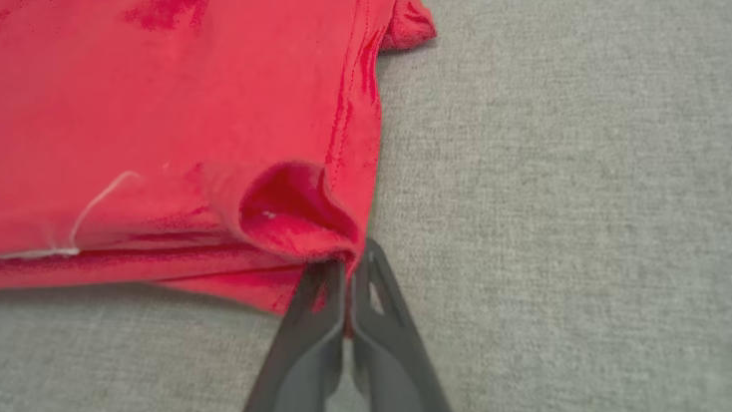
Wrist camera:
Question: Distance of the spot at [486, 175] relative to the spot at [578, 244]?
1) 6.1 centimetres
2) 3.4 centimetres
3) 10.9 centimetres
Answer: 2)

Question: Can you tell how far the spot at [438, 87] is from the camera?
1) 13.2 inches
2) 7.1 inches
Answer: 2)

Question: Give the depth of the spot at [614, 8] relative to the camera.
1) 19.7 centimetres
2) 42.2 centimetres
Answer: 1)

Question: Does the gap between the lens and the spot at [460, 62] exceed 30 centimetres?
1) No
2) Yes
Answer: 1)

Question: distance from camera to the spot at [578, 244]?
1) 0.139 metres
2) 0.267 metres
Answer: 1)

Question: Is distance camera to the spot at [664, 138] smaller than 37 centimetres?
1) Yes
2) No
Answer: 1)

